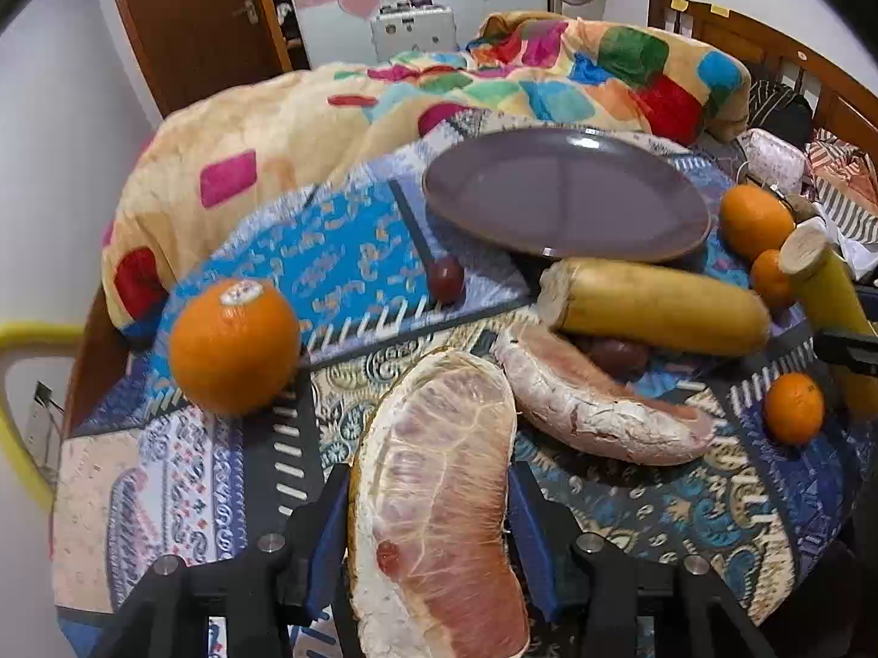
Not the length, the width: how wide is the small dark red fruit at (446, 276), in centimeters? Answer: It measures about 2 centimeters.
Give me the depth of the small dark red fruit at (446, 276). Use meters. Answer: It's roughly 0.18 meters from the lens.
